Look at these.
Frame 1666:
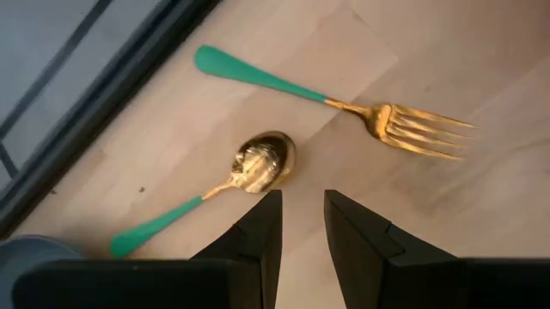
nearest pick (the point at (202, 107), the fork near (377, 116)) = fork near (377, 116)
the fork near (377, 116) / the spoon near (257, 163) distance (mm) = 75
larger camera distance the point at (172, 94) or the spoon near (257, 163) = point at (172, 94)
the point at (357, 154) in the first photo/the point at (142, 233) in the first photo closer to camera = point at (357, 154) in the first photo
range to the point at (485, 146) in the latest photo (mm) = 144
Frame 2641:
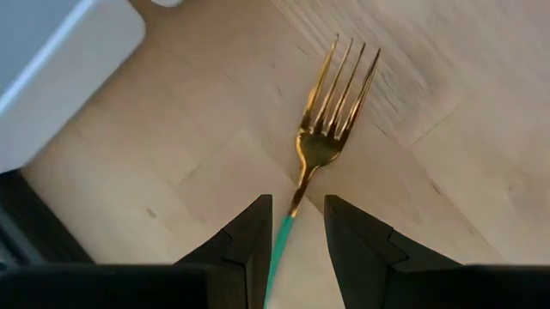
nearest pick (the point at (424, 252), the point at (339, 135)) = point at (424, 252)
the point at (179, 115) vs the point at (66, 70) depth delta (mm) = 23
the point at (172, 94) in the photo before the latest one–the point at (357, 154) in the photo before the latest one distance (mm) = 134
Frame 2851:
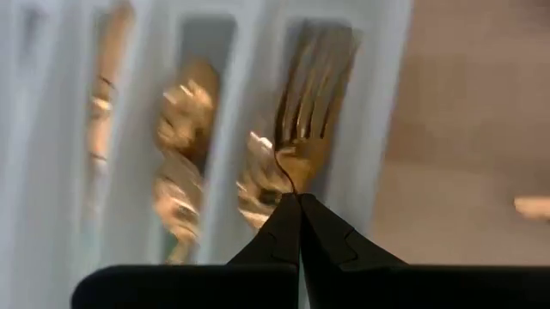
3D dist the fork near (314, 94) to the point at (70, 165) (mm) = 161
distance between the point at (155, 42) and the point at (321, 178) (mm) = 112
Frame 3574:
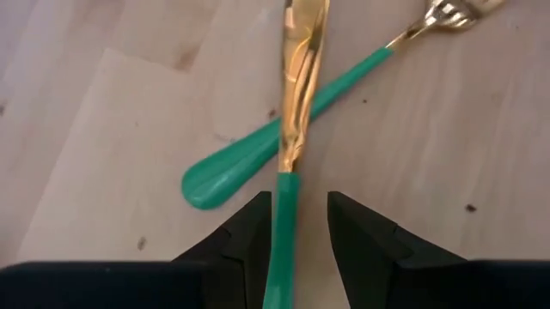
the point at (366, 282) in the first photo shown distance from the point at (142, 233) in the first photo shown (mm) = 186
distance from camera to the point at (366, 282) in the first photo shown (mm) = 69
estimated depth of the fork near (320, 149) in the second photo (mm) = 120
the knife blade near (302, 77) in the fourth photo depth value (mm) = 121
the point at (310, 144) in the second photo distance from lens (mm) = 120
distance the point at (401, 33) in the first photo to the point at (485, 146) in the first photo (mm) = 75
